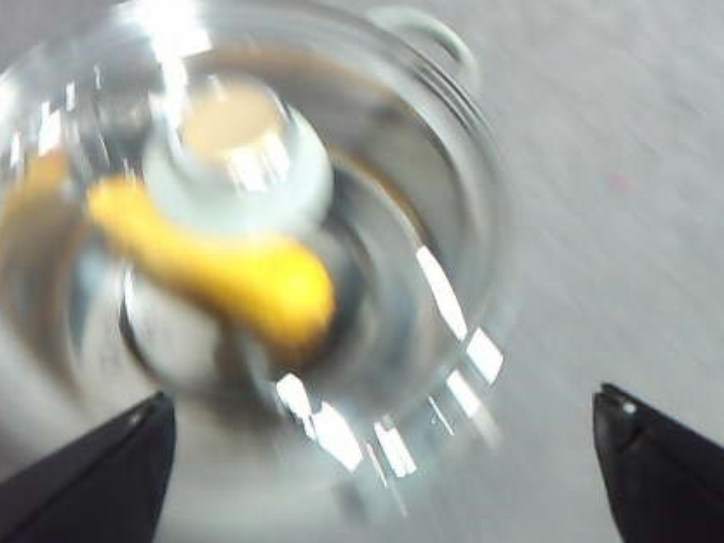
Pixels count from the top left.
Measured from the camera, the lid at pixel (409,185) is 42.2 cm away.
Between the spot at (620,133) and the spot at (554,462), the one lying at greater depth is the spot at (620,133).
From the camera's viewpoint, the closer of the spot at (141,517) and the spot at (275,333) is the spot at (141,517).
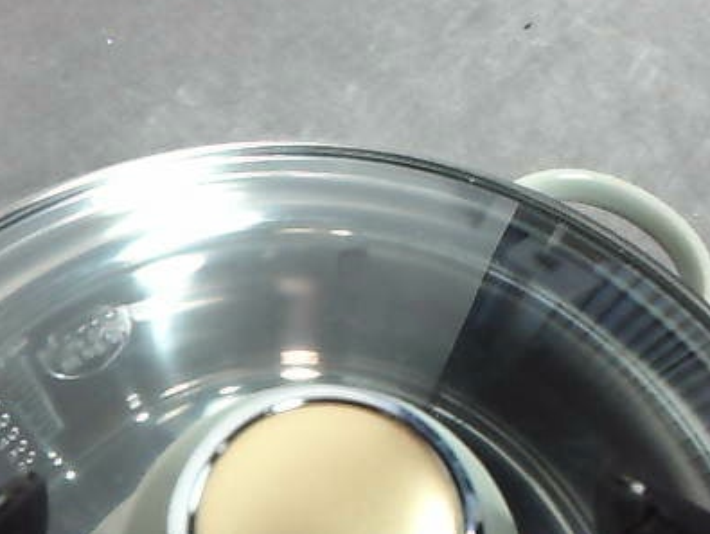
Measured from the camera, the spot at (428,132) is 42.6 cm away.
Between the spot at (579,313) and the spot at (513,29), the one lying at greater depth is the spot at (513,29).
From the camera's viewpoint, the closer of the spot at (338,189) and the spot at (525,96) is the spot at (338,189).
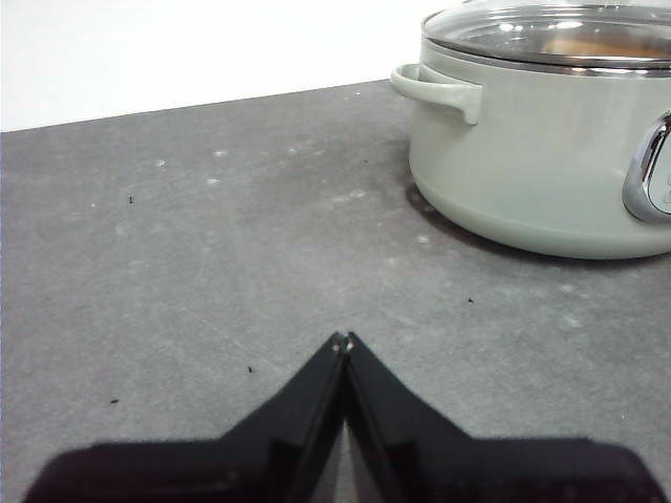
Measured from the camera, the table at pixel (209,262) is 36.0 cm away.
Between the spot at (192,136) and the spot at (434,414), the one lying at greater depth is the spot at (192,136).
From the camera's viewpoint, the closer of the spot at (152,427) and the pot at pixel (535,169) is the spot at (152,427).
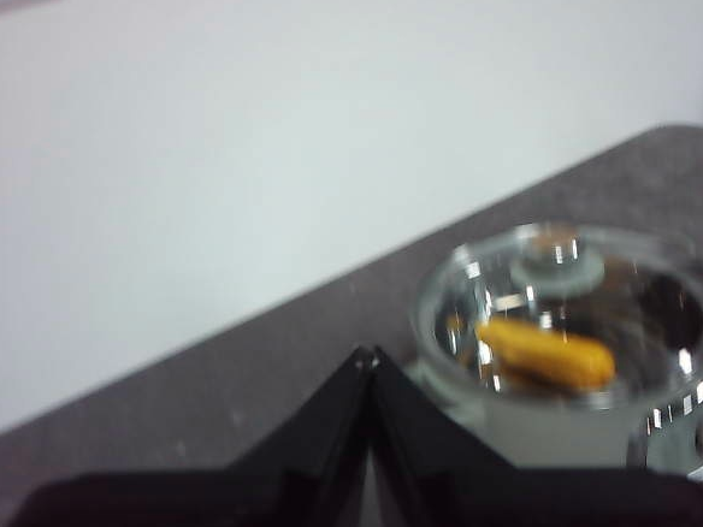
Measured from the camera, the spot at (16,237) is 64.1 cm away.
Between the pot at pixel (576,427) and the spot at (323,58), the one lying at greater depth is the spot at (323,58).
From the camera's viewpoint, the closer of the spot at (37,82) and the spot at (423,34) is the spot at (37,82).
